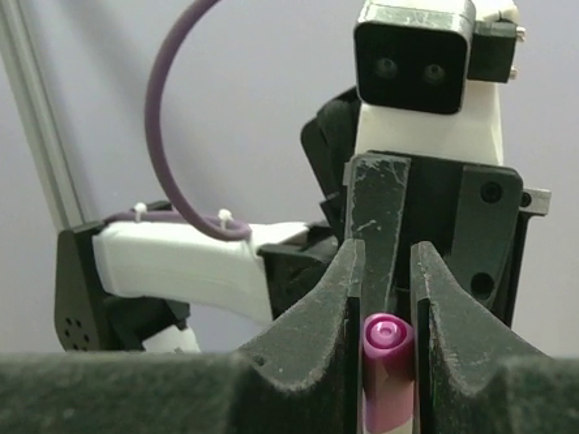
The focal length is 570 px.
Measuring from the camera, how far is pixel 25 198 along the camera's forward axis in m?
0.790

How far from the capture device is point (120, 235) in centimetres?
44.2

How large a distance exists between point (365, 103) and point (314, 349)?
0.159 m

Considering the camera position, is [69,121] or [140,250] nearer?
[140,250]

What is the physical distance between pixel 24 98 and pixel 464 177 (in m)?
0.665

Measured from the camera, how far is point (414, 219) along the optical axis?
19.9 centimetres

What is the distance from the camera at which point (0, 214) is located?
0.802m

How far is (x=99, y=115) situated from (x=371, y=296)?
2.047 feet

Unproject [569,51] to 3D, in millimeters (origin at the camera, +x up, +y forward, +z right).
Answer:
(198, 619, 333)

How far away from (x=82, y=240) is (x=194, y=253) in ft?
0.373

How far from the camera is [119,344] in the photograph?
47.8 cm

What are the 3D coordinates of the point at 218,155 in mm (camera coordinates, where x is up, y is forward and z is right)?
(76, 720, -84)

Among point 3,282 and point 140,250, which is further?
point 3,282

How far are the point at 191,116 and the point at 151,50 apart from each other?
9.0cm

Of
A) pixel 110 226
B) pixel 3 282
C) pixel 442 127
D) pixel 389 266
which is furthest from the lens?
pixel 3 282

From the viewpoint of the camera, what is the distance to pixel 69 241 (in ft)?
1.514

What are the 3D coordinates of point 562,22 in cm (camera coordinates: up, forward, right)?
(23.1, 61.4, 32.2)

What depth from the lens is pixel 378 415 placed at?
117mm

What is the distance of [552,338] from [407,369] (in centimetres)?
68.6

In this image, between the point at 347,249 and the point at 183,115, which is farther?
the point at 183,115

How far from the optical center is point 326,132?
29.4 cm

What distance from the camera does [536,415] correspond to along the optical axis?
0.033 meters

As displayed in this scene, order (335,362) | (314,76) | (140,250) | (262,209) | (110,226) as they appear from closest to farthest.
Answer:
1. (335,362)
2. (140,250)
3. (110,226)
4. (314,76)
5. (262,209)
